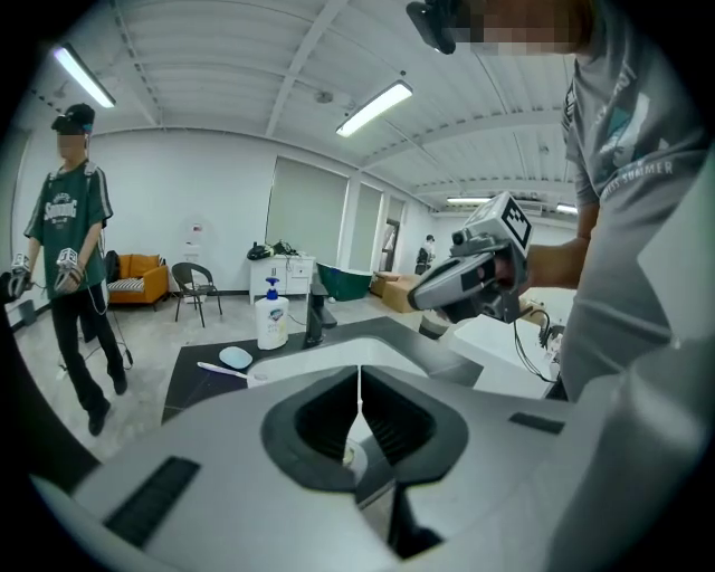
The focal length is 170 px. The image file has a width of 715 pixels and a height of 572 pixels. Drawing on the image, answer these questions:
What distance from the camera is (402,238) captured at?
447.8 cm

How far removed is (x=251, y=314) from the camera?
203.7 cm

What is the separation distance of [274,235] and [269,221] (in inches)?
9.67

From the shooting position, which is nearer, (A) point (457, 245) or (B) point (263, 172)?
(A) point (457, 245)

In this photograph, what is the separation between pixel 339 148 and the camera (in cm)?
261.4

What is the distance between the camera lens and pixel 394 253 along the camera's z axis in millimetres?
4662

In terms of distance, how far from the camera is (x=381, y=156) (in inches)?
102.30

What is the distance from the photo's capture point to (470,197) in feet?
10.187

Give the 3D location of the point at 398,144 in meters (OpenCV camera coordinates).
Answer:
(0.651, -2.314, 2.271)

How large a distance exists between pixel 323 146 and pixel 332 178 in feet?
2.168

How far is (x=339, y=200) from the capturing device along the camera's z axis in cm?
328.7

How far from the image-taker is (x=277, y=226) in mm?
2715

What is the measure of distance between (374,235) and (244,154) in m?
3.153

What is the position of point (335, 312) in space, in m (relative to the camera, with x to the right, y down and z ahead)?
(-0.368, 0.444, 2.644)

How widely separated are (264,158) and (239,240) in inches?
57.03

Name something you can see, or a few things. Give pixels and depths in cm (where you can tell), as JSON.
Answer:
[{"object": "black faucet", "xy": [316, 318], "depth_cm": 43.4}, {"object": "dark counter", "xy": [201, 374]}]

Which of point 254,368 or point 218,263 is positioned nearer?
point 254,368
